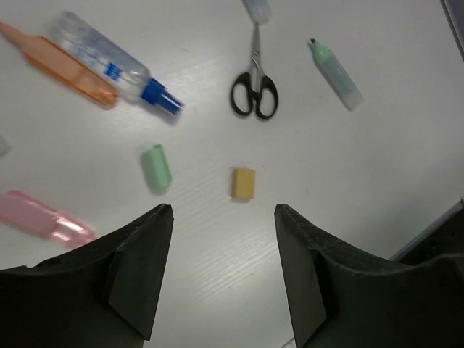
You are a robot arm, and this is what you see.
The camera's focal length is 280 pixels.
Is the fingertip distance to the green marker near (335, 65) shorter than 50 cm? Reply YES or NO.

YES

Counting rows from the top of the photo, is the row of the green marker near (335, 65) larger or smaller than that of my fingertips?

Smaller

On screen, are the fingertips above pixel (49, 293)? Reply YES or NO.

YES

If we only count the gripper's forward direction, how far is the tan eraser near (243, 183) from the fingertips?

About 10.9 cm

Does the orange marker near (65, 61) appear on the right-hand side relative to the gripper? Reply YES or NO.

NO

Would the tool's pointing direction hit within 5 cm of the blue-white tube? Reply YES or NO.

NO

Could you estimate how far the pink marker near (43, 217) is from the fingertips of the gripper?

About 19.0 cm

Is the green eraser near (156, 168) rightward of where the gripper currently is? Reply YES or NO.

NO

